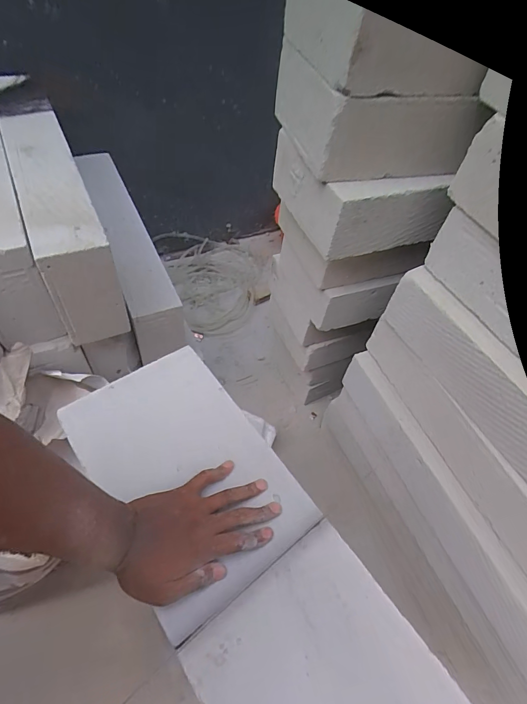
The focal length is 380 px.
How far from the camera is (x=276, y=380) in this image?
3.658 feet

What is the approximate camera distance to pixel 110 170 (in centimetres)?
100.8

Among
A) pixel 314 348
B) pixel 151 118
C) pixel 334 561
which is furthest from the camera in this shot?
pixel 151 118

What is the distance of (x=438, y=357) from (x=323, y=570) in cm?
31.8

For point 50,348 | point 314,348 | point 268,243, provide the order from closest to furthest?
point 50,348, point 314,348, point 268,243

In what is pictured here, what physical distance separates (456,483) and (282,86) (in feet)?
2.04

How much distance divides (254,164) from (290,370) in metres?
0.65

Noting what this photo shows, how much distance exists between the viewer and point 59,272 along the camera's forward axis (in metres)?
0.54

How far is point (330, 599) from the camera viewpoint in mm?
390

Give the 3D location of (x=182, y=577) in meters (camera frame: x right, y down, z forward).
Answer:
(-0.079, 0.217, 0.368)

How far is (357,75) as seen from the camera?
0.37 metres

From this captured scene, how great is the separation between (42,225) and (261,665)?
0.60m

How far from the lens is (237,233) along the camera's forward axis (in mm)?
1378

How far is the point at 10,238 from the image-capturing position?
1.678 ft

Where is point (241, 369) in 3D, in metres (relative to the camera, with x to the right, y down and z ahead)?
(-0.066, 0.051, 1.131)

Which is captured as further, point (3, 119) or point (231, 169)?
point (231, 169)

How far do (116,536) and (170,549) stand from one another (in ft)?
0.18

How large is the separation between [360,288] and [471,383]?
244mm

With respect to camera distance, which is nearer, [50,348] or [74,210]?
[74,210]

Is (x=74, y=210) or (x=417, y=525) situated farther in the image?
(x=417, y=525)

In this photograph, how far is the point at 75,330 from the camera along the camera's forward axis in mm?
643

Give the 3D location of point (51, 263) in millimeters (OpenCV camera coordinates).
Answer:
(-290, -121, 520)

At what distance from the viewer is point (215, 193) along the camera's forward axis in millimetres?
1243
